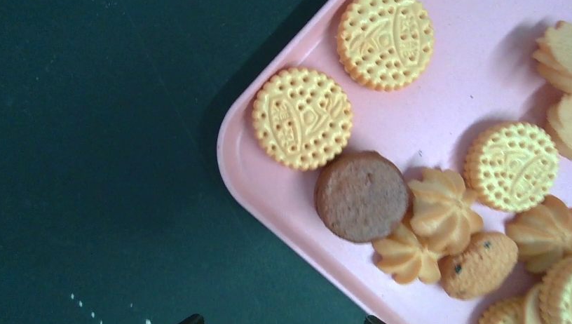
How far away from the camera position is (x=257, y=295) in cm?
16.2

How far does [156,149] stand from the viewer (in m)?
0.150

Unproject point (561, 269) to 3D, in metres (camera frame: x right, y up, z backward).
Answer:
(0.138, -0.054, -0.152)

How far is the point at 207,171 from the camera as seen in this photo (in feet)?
0.504

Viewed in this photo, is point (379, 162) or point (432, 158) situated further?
point (432, 158)

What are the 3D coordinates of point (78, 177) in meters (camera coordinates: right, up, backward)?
(-0.102, -0.007, -0.148)

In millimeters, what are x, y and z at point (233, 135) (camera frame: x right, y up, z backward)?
(-25, 13, -147)

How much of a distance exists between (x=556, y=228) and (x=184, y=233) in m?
0.196

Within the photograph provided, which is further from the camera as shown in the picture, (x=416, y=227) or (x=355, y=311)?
(x=355, y=311)

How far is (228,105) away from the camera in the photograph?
0.152m

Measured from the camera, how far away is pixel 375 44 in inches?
5.63

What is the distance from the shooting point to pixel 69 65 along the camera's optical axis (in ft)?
0.469

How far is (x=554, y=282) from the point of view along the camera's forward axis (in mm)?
150

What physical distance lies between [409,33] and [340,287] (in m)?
0.128

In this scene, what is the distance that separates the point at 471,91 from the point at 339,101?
0.075m

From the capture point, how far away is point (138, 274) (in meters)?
0.155

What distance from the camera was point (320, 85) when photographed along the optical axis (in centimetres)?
14.4

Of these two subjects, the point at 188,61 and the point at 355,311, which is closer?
the point at 188,61

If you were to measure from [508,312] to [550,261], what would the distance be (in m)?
0.035

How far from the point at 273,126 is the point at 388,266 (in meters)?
0.093

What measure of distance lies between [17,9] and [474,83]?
0.226m
